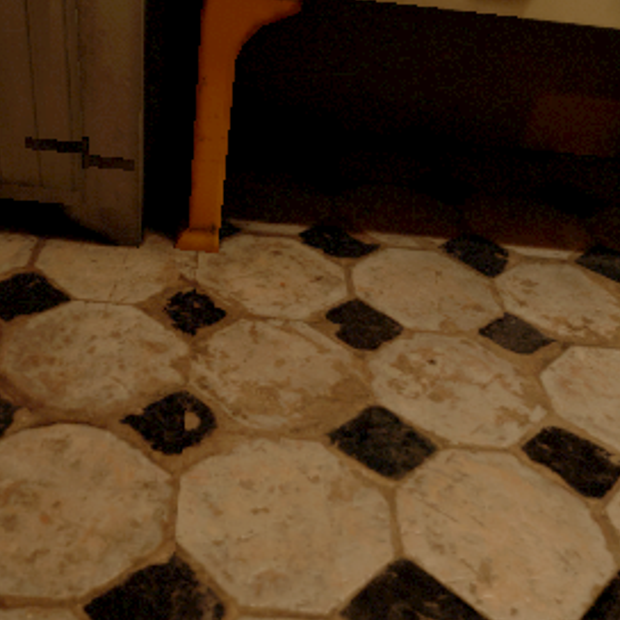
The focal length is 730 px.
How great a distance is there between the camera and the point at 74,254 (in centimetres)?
128

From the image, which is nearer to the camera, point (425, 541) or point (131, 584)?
point (131, 584)

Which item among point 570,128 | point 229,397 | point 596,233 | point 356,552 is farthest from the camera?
point 570,128

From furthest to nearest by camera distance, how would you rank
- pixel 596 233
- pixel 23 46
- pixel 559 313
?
pixel 596 233, pixel 559 313, pixel 23 46

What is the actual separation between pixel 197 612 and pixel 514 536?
1.35 ft

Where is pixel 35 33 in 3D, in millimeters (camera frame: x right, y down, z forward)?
(-414, -402, 1111)

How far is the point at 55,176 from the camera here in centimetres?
124

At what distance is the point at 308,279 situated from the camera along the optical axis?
52.5 inches

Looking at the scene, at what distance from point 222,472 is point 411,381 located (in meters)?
0.36

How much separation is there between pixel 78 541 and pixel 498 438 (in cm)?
60

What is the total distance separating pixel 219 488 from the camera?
89cm

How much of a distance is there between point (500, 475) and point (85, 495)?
55cm

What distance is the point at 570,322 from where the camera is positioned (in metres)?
1.35

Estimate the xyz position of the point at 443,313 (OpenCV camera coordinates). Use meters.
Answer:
(0.22, 0.02, 1.31)

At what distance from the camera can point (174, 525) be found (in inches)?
32.8

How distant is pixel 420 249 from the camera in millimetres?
1487

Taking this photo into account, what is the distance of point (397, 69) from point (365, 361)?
962 millimetres

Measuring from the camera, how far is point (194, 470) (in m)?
0.91

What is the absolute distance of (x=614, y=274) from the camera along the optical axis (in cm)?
152

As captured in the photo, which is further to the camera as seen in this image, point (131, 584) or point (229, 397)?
point (229, 397)

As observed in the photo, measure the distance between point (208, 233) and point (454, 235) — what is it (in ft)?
1.70

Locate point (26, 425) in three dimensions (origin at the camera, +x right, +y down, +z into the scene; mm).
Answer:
(-380, 156, 924)

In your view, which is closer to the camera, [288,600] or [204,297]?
[288,600]
